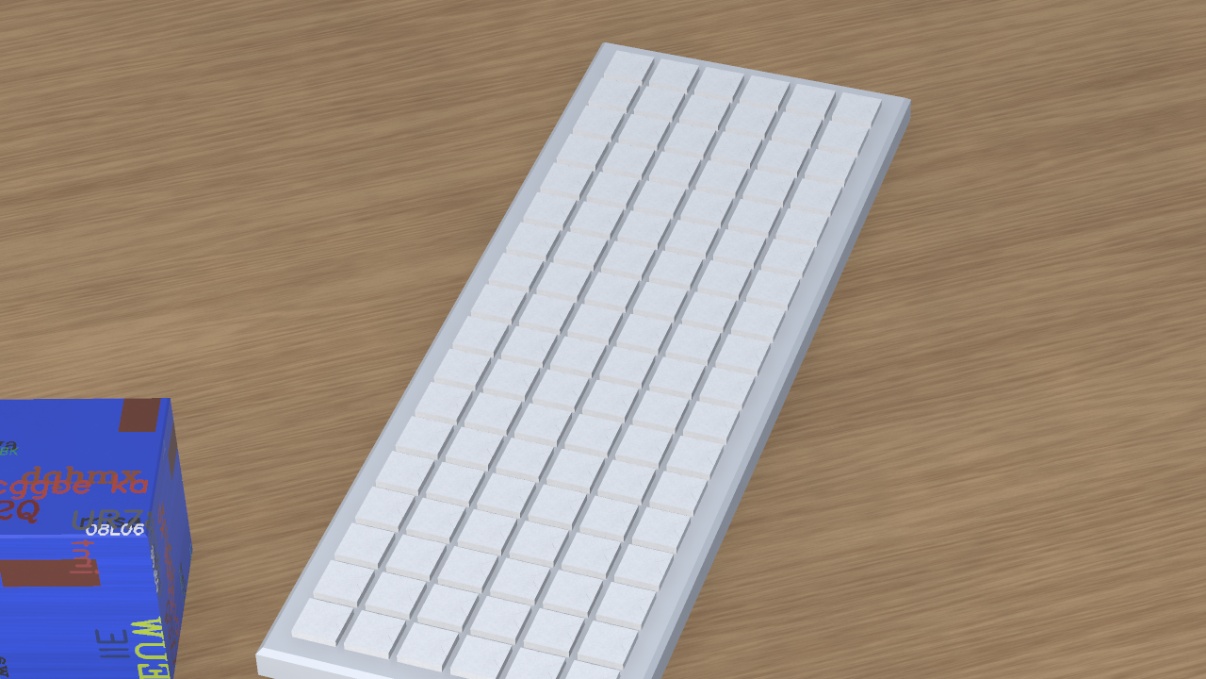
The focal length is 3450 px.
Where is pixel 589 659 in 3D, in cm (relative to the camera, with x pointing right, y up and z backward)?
(-0.5, -10.6, -114.5)

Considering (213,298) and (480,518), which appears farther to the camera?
(213,298)

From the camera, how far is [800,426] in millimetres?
1249

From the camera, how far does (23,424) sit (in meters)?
1.152

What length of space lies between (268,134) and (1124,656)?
428 millimetres

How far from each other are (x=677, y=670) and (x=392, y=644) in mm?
97

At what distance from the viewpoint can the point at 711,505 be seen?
3.938 ft

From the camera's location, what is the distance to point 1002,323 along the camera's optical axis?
1.289 m

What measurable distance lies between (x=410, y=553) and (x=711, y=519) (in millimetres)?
105

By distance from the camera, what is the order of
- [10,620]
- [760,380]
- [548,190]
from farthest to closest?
1. [548,190]
2. [760,380]
3. [10,620]

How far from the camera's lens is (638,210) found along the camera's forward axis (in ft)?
4.333

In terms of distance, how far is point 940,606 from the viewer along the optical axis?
1.180 metres

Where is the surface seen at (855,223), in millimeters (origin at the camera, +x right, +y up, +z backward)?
(97, 44, -1317)

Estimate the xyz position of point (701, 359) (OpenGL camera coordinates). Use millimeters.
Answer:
(36, -7, -1253)

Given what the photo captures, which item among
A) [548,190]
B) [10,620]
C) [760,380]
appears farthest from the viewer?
[548,190]

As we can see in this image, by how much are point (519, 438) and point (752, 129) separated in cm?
19.3

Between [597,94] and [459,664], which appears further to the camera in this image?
[597,94]

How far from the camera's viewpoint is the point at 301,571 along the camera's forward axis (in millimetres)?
1201

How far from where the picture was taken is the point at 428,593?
3.843 ft

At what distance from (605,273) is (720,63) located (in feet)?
0.462

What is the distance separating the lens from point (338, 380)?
50.18 inches

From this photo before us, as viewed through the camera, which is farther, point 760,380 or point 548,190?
point 548,190

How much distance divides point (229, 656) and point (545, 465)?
132 millimetres
